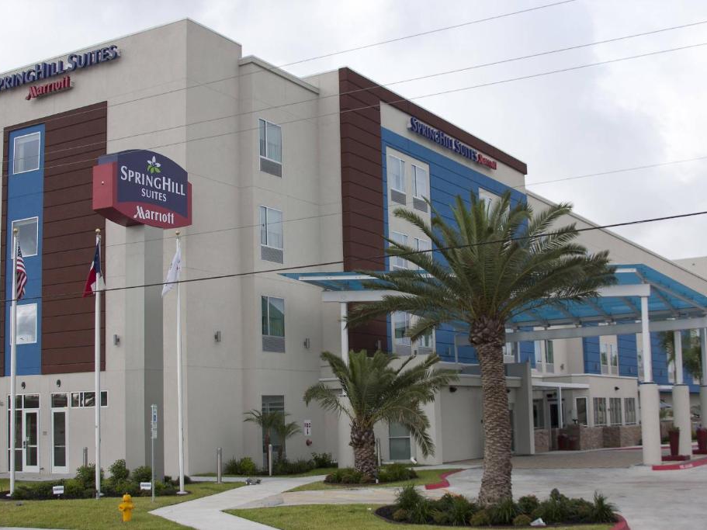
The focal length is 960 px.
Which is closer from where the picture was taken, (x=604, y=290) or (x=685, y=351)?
(x=604, y=290)

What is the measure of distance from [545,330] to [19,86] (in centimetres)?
2494

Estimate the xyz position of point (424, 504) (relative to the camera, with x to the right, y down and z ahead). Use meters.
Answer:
(1.51, 5.12, 20.39)

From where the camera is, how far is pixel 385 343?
4190 centimetres

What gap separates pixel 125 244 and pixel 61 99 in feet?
24.7

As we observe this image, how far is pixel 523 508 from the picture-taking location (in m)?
20.1

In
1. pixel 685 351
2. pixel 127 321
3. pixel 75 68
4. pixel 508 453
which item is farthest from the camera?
pixel 685 351

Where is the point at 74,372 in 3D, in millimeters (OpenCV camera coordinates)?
(-10633, 4088, 36592)

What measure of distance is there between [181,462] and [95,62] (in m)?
18.1

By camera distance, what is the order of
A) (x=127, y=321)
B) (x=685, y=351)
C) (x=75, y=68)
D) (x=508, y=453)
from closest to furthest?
(x=508, y=453) → (x=127, y=321) → (x=75, y=68) → (x=685, y=351)

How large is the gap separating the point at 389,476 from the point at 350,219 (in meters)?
14.1

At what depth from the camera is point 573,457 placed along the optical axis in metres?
42.0

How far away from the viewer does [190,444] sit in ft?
111

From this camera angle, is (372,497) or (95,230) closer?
(372,497)

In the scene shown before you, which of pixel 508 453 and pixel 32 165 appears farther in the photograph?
pixel 32 165

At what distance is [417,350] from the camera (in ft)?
143

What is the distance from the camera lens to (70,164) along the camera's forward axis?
126 feet

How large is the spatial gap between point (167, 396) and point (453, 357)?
58.1 ft

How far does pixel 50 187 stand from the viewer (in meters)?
38.9

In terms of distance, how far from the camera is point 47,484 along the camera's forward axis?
27.5m

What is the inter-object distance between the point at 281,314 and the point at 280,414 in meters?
4.39

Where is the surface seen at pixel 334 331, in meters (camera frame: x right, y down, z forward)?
(-0.82, 2.82, 40.41)

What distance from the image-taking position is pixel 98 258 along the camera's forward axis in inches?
1133
